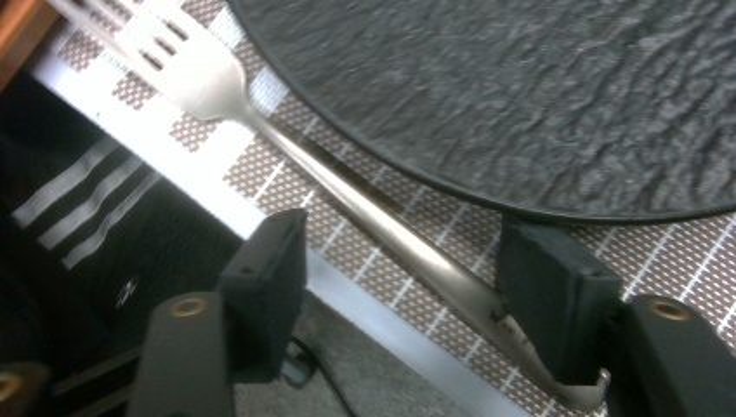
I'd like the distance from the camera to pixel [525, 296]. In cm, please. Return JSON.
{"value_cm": 8.0}
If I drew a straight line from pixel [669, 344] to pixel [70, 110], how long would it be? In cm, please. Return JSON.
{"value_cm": 26.4}
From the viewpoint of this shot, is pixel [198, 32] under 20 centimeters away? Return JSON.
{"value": true}
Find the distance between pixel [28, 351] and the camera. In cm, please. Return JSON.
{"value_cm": 20.4}
